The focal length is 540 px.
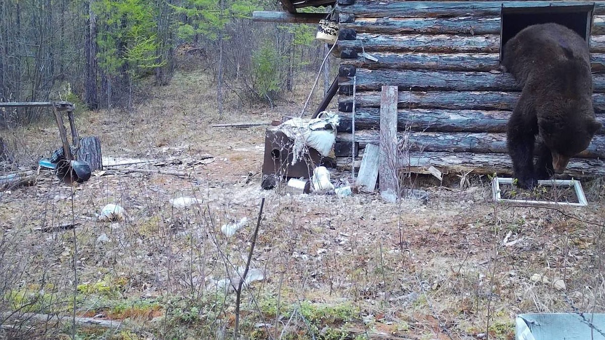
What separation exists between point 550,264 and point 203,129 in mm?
10786

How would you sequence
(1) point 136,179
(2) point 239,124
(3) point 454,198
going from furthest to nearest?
(2) point 239,124
(1) point 136,179
(3) point 454,198

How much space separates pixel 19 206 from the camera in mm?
7344

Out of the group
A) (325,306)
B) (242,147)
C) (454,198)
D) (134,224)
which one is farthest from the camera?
(242,147)

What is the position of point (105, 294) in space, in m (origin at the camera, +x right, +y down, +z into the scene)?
(-1.58, 1.00, 4.30)

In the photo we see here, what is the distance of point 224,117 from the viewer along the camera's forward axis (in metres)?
16.1

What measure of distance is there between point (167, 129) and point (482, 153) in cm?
875

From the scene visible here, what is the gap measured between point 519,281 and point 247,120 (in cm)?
1205

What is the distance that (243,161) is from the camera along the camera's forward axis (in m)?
10.4

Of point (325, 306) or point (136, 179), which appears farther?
point (136, 179)

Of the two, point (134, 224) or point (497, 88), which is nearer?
point (134, 224)

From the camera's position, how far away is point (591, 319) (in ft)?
9.25

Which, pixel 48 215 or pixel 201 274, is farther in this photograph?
pixel 48 215

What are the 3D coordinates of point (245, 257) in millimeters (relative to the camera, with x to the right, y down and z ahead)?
(-539, 829, 5109)

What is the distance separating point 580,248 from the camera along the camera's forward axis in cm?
527

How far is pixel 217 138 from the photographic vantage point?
13.3 m

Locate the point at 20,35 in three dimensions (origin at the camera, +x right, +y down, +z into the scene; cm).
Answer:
(-842, -404, 1608)

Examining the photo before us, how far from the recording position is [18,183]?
844 centimetres

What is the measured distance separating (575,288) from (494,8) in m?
4.87

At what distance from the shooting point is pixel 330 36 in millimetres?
9102

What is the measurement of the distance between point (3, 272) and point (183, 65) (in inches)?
857

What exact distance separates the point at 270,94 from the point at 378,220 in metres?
12.3

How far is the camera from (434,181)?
8195 mm
